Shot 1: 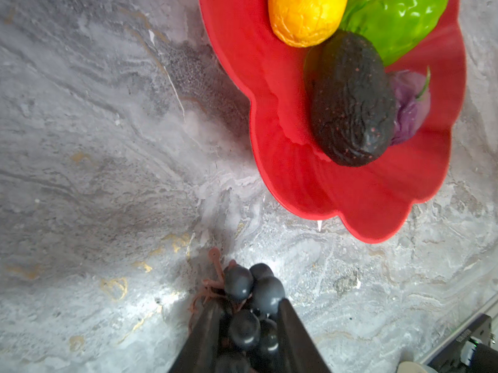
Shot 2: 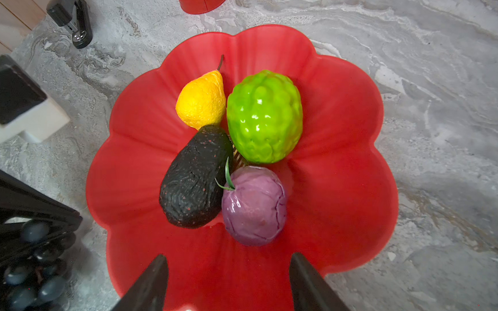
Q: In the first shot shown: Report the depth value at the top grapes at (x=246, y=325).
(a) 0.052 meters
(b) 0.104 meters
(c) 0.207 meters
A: b
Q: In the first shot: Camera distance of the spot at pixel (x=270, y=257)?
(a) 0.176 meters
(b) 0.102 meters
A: a
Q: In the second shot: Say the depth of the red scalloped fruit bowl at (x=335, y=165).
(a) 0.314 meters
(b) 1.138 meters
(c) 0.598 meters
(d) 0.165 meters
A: d
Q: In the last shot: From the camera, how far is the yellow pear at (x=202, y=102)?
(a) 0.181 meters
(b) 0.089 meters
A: a
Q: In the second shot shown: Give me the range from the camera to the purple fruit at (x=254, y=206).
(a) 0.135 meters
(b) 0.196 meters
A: a
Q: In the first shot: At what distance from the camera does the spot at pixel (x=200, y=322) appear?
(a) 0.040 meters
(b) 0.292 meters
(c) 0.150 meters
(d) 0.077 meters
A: d
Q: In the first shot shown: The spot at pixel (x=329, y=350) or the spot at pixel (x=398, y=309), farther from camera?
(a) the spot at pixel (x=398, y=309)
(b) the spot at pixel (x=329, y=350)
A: a
